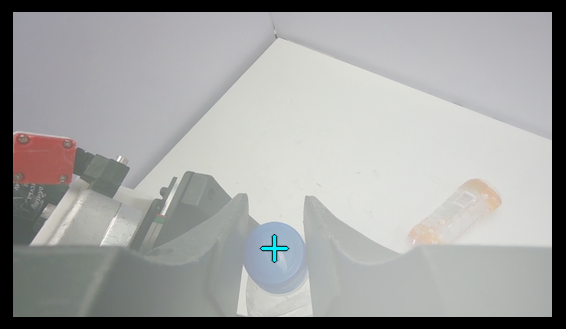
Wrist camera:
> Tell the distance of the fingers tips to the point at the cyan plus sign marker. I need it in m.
0.038 m.
